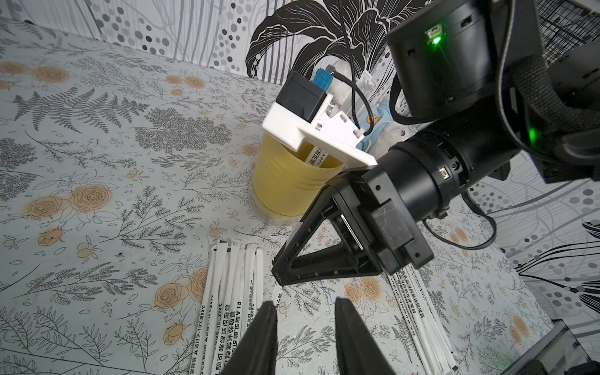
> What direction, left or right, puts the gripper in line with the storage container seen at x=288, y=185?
Easy: left.
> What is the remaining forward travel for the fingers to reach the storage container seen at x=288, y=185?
Something like 174 mm.
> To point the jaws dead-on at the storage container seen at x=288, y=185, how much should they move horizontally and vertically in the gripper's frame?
The gripper should go 19 mm to the left and 27 mm down.
